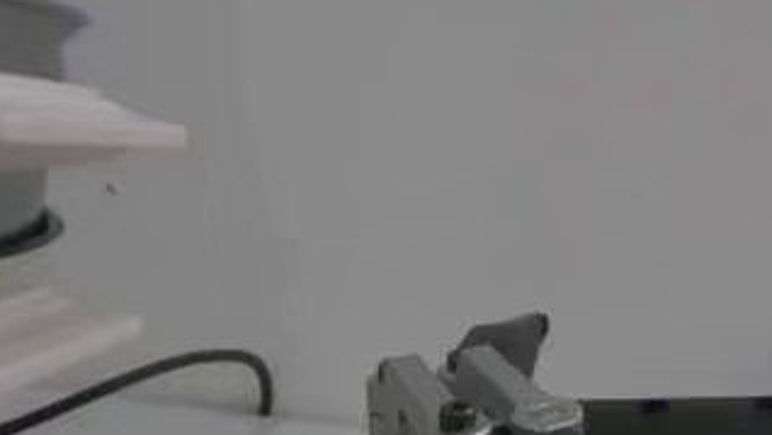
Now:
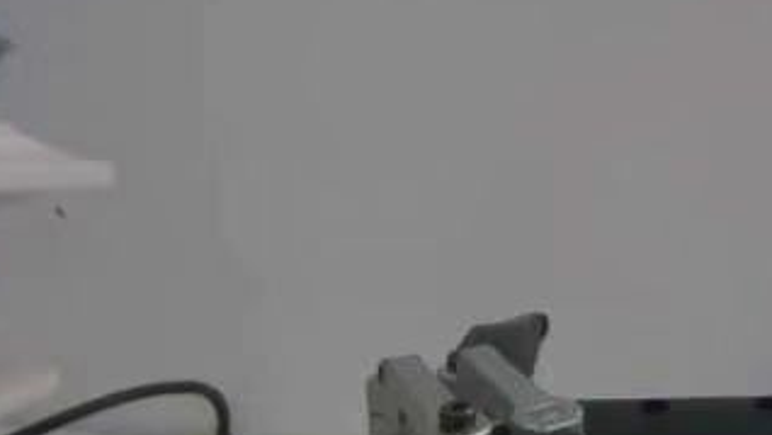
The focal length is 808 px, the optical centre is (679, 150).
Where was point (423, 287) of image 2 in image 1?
[454, 262]
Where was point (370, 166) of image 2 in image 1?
[401, 145]
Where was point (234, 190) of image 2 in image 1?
[272, 168]
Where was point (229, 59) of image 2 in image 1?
[266, 41]
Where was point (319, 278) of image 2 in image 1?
[353, 253]
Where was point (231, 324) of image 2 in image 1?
[270, 297]
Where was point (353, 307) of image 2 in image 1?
[386, 281]
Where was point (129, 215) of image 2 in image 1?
[173, 192]
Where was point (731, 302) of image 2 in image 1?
[752, 277]
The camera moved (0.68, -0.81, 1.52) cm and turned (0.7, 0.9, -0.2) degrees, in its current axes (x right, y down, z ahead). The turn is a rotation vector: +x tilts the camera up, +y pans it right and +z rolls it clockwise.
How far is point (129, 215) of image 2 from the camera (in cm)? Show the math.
In image 1: (173, 192)
Lens distortion: small
Corrected for the turn = (173, 192) rotated by (-0.7, -0.9, 0.2) degrees = (155, 201)
Shift in x = 155 - 129 = 26 px
Pixels from centre = 155 - 679 = -524 px
Depth = (focal length * move right - pixels from centre * move ahead) / shift = (808 * 0.68 - (-524) * 1.52) / 26 = (549.44 - (-796.48)) / 26 = 1345.92 / 26 = 51.8 cm
